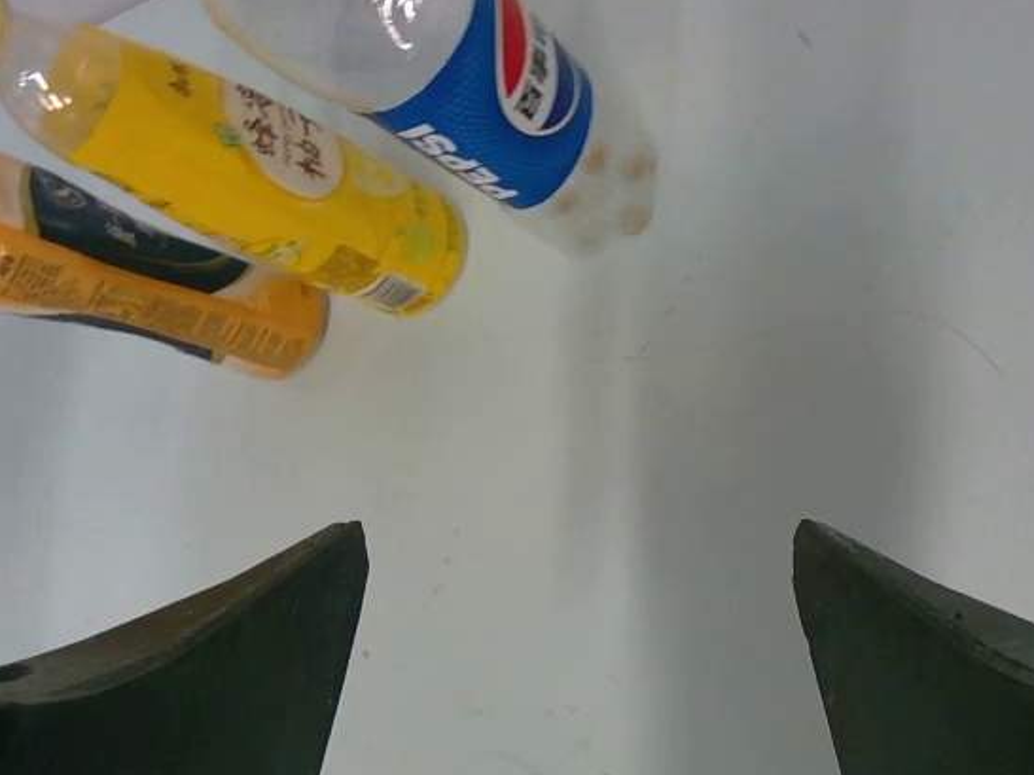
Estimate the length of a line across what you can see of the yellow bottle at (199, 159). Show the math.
Physical size ~ 5.3 cm
Edges: (171, 215), (238, 85)
Apparent size = sqrt((238 - 171)**2 + (215 - 85)**2) = 146 px
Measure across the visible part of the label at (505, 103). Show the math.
Physical size ~ 5.7 cm
Edges: (447, 169), (559, 43)
Apparent size = sqrt((559 - 447)**2 + (169 - 43)**2) = 169 px
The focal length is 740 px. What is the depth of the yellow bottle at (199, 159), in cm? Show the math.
Distance = focal length * physical size / apparent size = 740 * 5.3 / 146 = 26.9 cm
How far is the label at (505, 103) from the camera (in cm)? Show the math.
Distance = focal length * physical size / apparent size = 740 * 5.7 / 169 = 25.0 cm
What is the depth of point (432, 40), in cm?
20.3
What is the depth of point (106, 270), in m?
0.32
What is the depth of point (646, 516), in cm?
32.1
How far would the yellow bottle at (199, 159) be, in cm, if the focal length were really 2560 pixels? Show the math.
Distance = focal length * physical size / apparent size = 2560 * 5.3 / 146 = 92.9 cm
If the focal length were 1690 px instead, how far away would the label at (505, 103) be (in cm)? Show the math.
Distance = focal length * physical size / apparent size = 1690 * 5.7 / 169 = 57.0 cm
